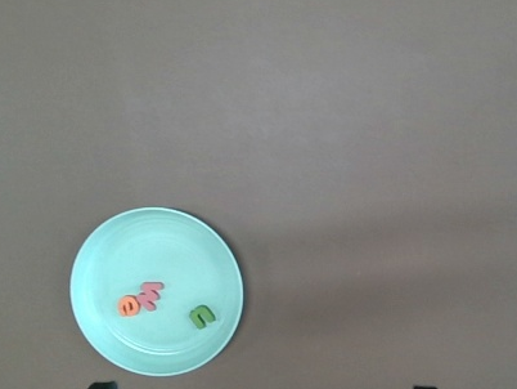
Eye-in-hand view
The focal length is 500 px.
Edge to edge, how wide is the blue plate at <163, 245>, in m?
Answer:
0.198 m
